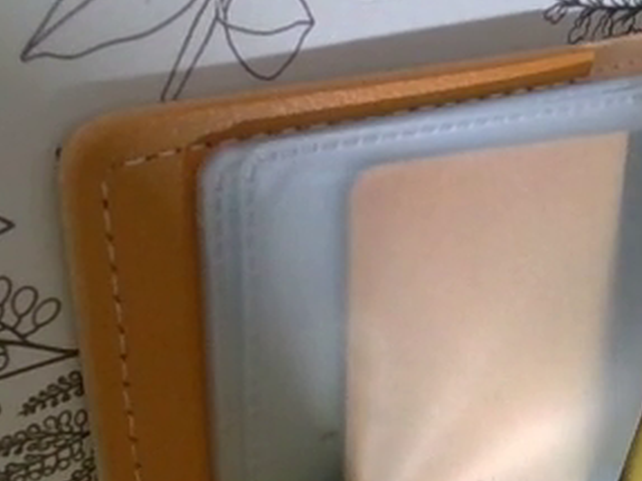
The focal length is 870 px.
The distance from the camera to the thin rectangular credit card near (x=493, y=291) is 4 inches.
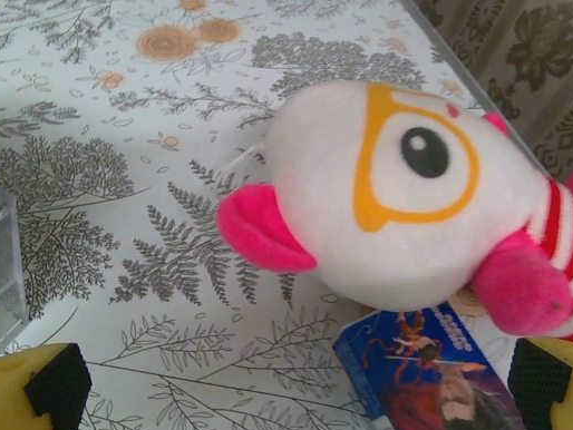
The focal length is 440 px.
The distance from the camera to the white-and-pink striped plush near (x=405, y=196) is 6 inches.
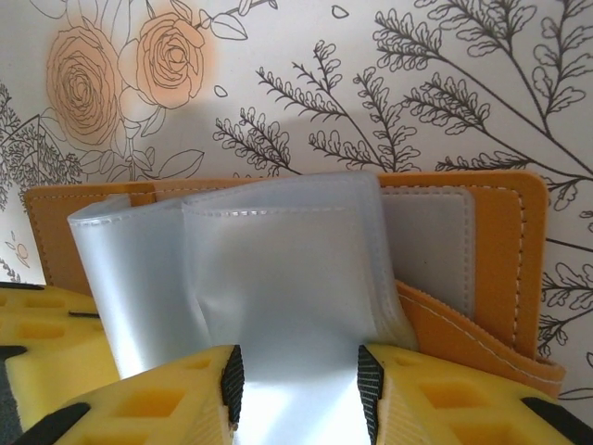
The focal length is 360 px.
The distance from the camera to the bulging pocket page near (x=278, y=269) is 3 inches.
